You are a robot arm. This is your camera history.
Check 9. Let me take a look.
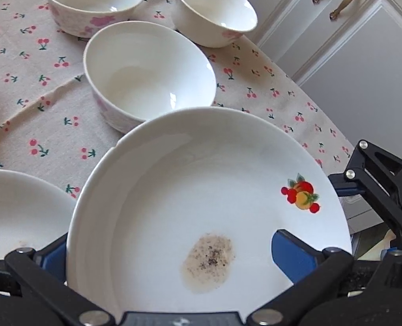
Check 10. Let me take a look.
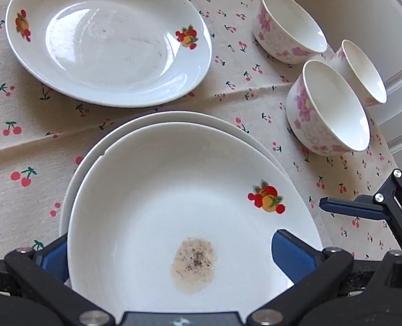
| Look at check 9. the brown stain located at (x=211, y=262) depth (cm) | 16.7 |
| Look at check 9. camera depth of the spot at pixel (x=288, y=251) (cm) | 13.1 |
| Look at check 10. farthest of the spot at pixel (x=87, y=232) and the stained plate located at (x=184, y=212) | stained plate located at (x=184, y=212) |
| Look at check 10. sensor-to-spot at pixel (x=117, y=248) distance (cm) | 14.8 |
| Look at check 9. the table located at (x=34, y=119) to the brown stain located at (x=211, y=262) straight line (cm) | 18.1 |
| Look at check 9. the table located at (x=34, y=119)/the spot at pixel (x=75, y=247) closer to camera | spot at pixel (x=75, y=247) |
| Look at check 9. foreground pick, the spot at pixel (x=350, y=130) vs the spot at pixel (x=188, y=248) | spot at pixel (x=188, y=248) |
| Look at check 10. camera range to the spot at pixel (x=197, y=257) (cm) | 17.2 |
